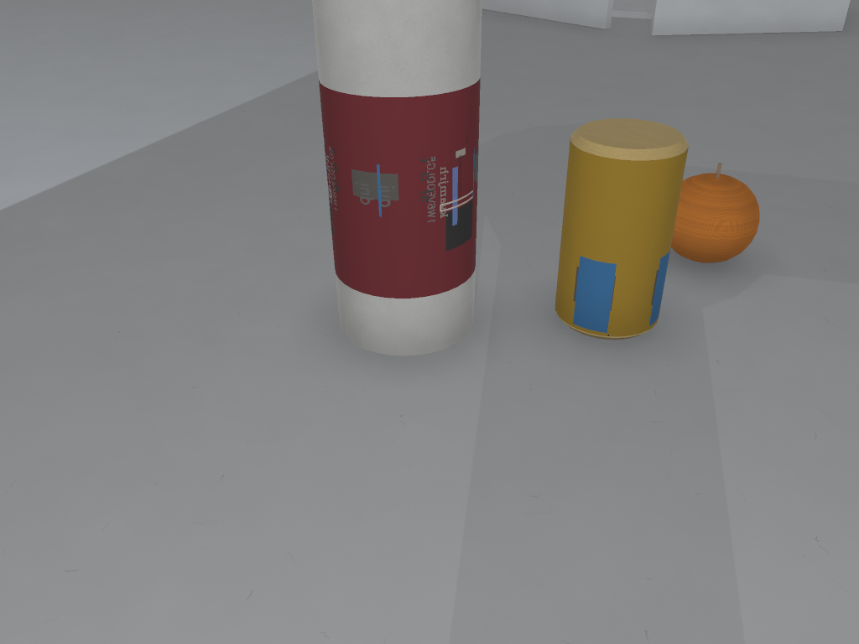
[request] Is the can at column 618, row 225 more than 1 inch wide, edge to edge?
[reply] Yes.
[request] How much length does the can at column 618, row 225 have?
[reply] 5.2 inches.
[request] What distance is the can at column 618, row 225 from the camera at?
[reply] 16.5 inches.
